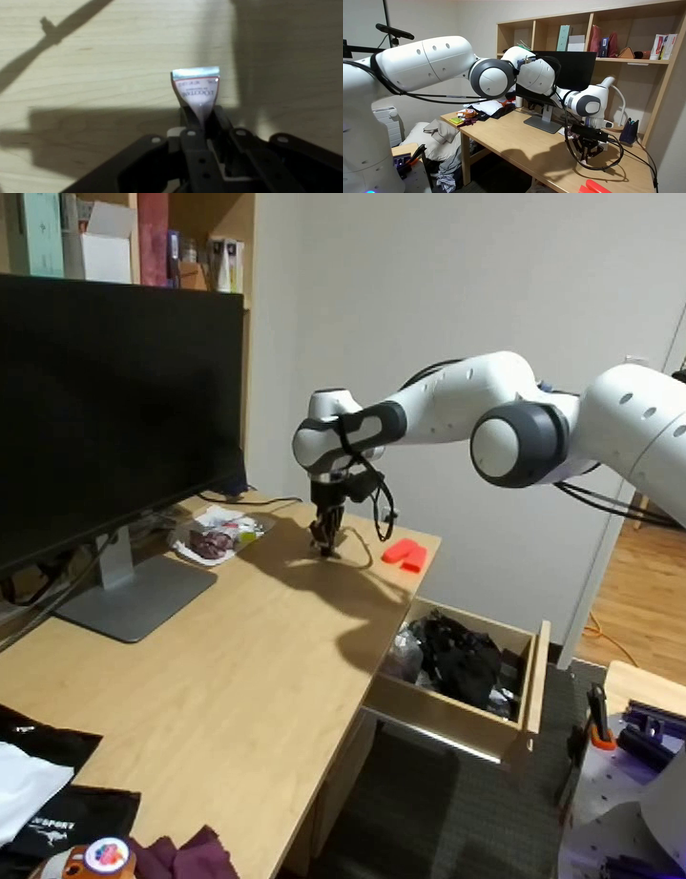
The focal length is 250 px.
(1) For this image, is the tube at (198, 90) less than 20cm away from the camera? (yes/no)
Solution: yes
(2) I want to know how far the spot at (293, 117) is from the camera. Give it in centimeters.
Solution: ~17.7cm
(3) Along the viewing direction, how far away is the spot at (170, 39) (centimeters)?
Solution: ~16.5cm
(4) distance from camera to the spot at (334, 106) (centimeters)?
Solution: ~17.5cm
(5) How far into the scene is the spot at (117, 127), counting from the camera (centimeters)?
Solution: ~17.8cm
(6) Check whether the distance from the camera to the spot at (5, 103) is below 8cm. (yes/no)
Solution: no
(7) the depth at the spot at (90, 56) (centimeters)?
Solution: ~16.7cm
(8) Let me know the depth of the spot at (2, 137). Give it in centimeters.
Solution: ~18.2cm
